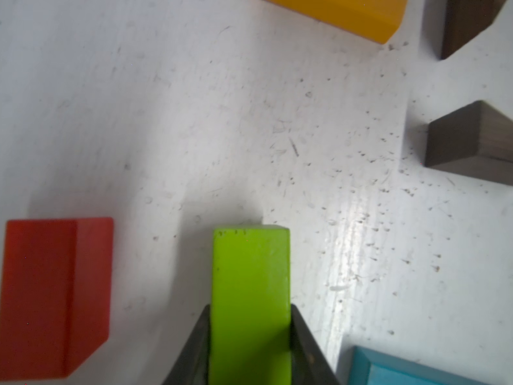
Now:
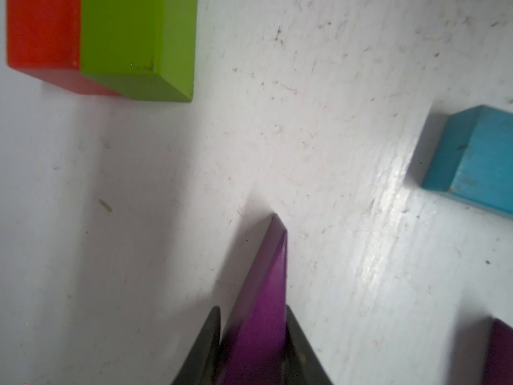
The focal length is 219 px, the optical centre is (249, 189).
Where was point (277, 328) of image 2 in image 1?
moved
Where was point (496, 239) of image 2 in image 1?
out of view
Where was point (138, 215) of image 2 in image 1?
out of view
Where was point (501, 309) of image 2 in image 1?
out of view
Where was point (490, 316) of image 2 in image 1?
out of view
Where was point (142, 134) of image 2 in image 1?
[107, 373]
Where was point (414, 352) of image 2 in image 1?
out of view
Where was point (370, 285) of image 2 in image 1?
out of view
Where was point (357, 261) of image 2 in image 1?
out of view
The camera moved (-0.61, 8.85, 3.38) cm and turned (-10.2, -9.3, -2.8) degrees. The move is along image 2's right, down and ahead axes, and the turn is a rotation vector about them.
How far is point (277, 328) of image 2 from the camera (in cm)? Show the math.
Same point in image 1: it moved, so can't triangulate
Depth ≈ 7.5 cm
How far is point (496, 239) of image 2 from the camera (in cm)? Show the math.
Same point in image 1: out of view, so can't triangulate
Depth ≈ 8.7 cm
